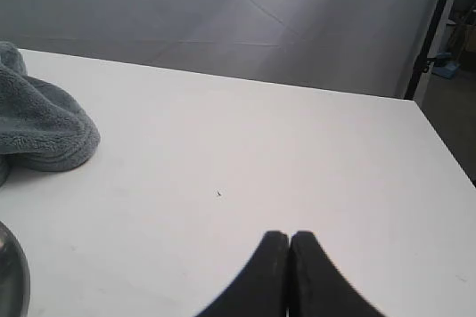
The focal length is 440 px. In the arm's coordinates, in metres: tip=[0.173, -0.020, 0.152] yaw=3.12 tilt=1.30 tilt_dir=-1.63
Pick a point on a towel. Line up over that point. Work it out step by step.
Towel: pixel (38, 126)
Where the gripper would land: below the image
Offset right in the image ~ -0.200 m
Offset up in the image ~ 0.272 m
Image right, in the arm's axes = (cos(yaw), sin(yaw)) = (cos(3.12), sin(3.12)) = (-1.000, 0.022)
Image up, in the arm's axes = (-sin(yaw), cos(yaw)) = (-0.022, -1.000)
Move = offset right * image right + offset up * image up = -0.200 * (-1.000, 0.022) + 0.272 * (-0.022, -1.000) = (0.194, -0.276) m
New position = tip + move = (0.173, -0.020) + (0.194, -0.276) = (0.367, -0.296) m
Distance to move = sqrt(0.194**2 + (-0.276)**2) = 0.337 m
Lined up before the move (within 0.02 m)? 0.337 >= 0.02, so no
